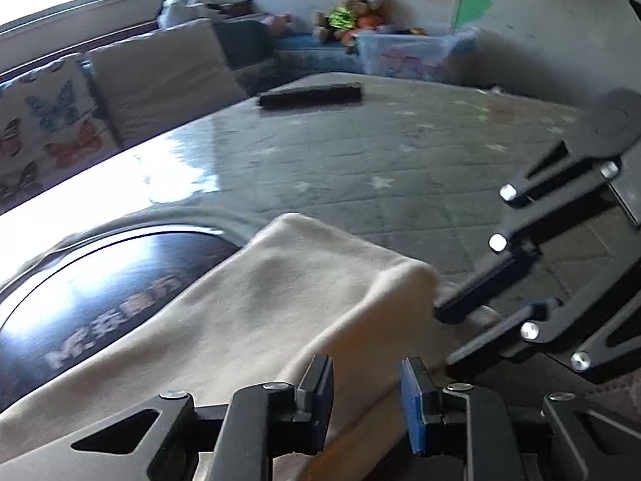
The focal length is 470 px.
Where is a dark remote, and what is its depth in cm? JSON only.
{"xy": [327, 94], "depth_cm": 67.1}
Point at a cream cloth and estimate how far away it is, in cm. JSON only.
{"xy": [306, 290], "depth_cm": 26.3}
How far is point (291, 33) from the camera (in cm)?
220.8
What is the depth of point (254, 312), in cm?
25.4
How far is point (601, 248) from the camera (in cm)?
31.4
